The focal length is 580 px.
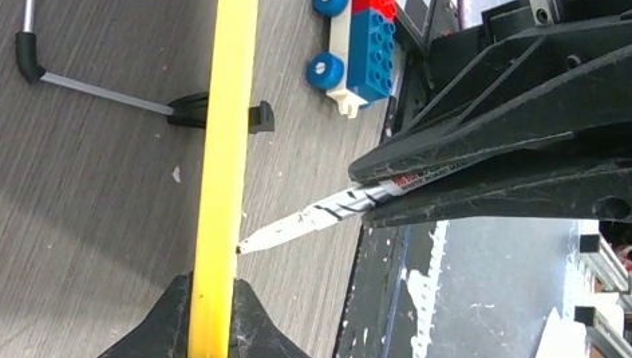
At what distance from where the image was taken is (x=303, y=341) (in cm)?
43.2

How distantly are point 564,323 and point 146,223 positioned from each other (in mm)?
689

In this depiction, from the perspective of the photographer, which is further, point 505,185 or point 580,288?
point 580,288

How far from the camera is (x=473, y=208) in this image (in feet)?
0.673

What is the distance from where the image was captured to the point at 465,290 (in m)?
0.637

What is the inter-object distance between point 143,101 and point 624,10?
240 mm

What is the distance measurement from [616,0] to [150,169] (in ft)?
0.791

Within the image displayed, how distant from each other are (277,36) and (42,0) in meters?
0.193

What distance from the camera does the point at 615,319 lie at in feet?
3.265

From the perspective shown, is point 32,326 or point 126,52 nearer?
point 32,326

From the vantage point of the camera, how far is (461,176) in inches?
8.41

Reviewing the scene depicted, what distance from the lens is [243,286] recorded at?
0.133 meters

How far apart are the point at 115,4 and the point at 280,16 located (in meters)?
0.153

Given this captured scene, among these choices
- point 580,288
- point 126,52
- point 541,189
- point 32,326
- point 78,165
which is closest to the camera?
point 541,189

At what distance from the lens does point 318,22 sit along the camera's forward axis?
494mm

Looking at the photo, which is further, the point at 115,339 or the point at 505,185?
the point at 115,339

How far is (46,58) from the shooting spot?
296mm

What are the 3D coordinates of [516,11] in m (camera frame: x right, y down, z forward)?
(0.160, -0.136, 0.517)

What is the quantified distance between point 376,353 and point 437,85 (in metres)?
0.261

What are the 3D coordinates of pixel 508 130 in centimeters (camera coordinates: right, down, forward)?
(5.8, -1.4, 19.2)

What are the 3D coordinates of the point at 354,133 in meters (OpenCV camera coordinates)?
(0.030, -0.039, 0.515)

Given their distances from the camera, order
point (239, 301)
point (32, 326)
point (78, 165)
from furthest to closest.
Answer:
point (78, 165)
point (32, 326)
point (239, 301)

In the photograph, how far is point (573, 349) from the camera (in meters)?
0.833
